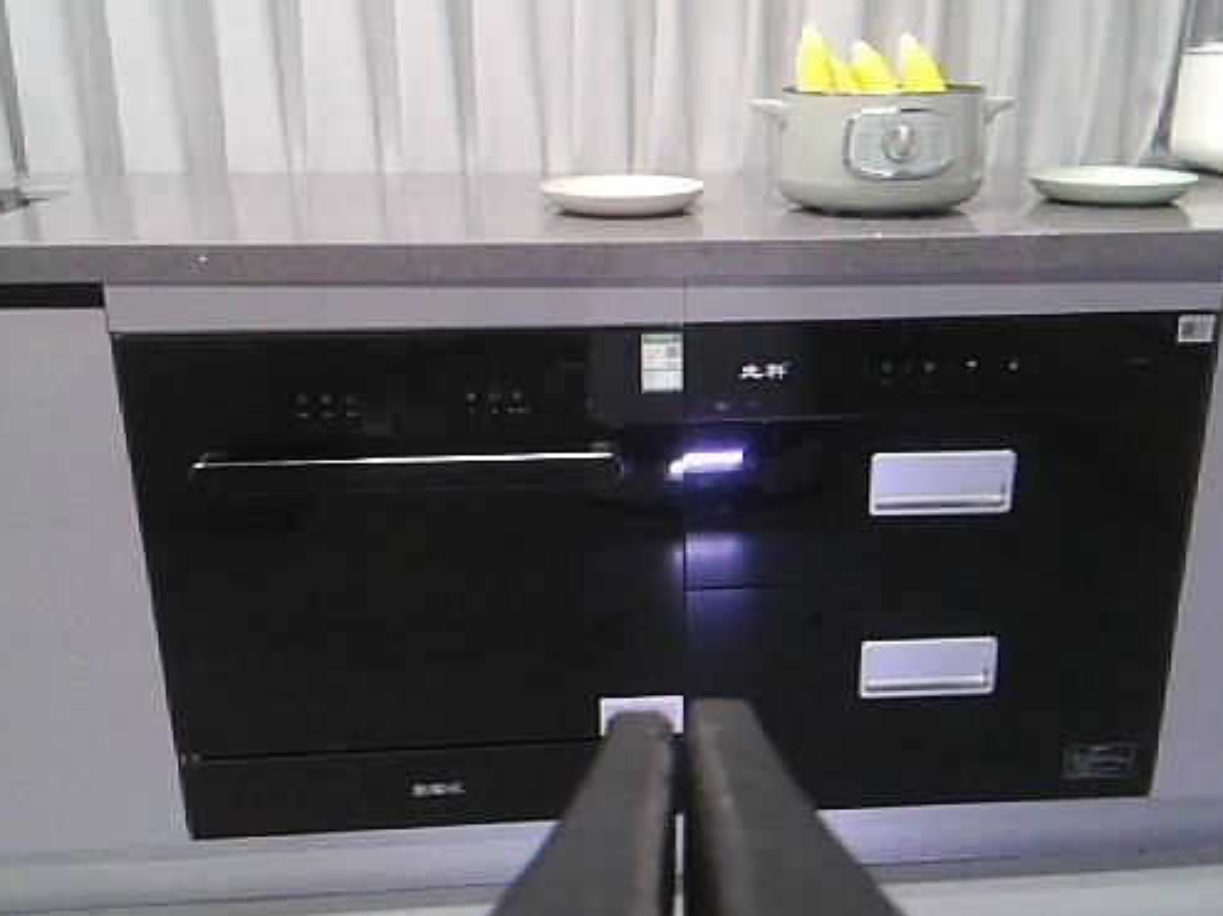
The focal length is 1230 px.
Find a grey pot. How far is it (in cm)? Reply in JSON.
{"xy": [877, 159], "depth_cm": 133.5}
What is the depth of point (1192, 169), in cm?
180.2
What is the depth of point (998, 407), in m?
1.35
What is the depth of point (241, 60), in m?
1.77
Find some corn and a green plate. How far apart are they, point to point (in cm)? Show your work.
Corn: at (875, 58), depth ≈ 150.3 cm
Green plate: at (1112, 181), depth ≈ 155.5 cm
Offset in the image plane ≈ 33.7 cm
Depth offset = 155.5 - 150.3 = 5.2 cm
Distance = √(offset in the image plane² + depth offset²) = √(33.7² + 5.2²) = 34.1 cm
